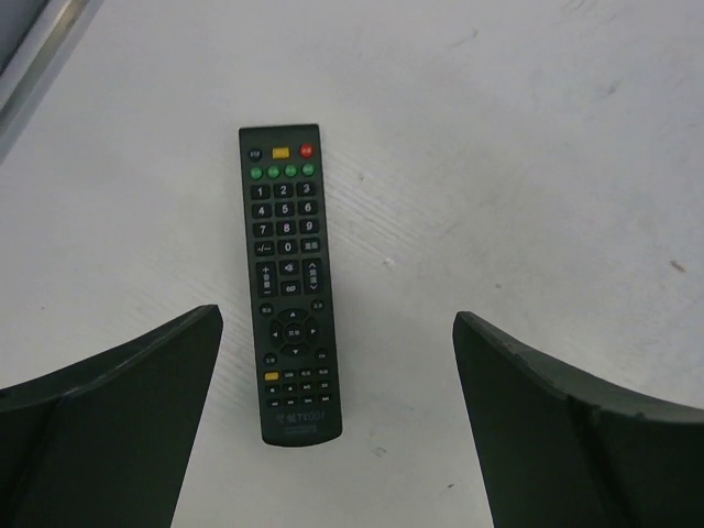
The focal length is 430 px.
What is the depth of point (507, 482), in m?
0.098
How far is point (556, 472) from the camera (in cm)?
7.5
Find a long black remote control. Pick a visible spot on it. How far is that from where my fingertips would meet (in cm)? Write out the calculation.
Where the fingertips would meet: pixel (335, 318), depth ≈ 14.9 cm
Long black remote control: pixel (282, 160), depth ≈ 24.6 cm
Ahead = object depth − fingertip depth = 24.6 − 14.9 = 9.7 cm
Right of the fingertips ≈ -3.3 cm
Down from the fingertips ≈ -7.9 cm
Total distance = √(ahead² + right² + down²) = √(9.7² + (-3.3)² + (-7.9)²) = 12.9 cm
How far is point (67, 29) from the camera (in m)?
0.254
